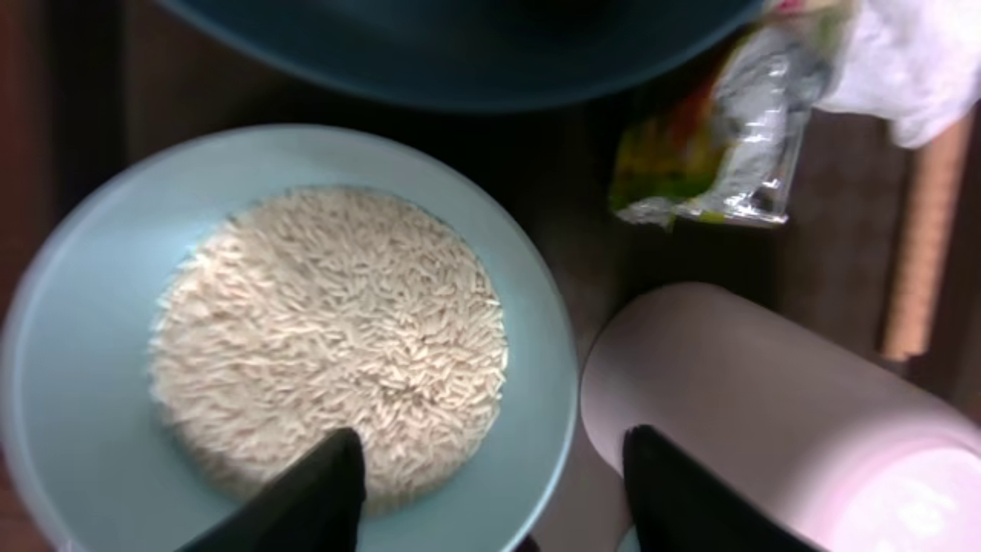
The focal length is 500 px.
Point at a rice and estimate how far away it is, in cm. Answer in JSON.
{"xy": [328, 330], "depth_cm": 13.9}
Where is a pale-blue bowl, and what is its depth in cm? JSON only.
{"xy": [114, 489], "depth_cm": 11.7}
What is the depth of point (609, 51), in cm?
12.3
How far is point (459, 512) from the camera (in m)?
0.14
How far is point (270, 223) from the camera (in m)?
0.13
